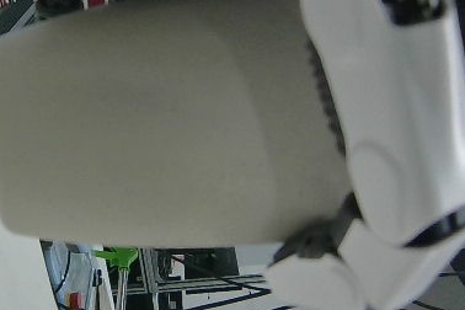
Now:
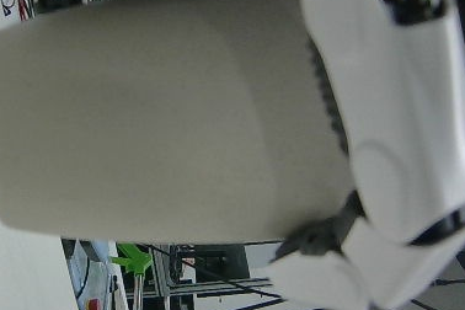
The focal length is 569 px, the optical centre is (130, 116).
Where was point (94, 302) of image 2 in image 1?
[75, 295]
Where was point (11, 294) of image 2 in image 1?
out of view
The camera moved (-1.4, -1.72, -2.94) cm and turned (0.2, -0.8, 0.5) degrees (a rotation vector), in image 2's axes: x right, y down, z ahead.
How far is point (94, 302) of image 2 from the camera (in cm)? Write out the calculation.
Match in image 1: (75, 295)
Lens distortion: small
Without the rotation = (75, 295) rotated by (-0.2, 0.8, -0.5) degrees = (85, 297)
Disparity in x = 85 - 94 = -9 px, too small to triangulate
Depth by eye ≈ 100.8 cm
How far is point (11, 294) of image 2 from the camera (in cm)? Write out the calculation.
Match in image 1: out of view, so can't triangulate
Depth by eye ≈ 52.5 cm
